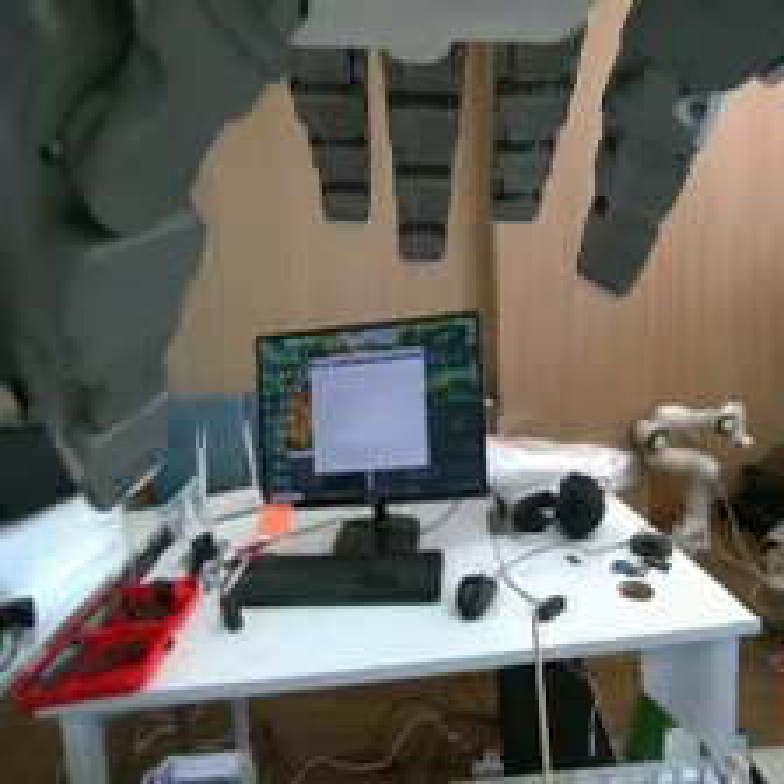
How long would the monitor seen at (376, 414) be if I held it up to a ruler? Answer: Approx. 540 millimetres.
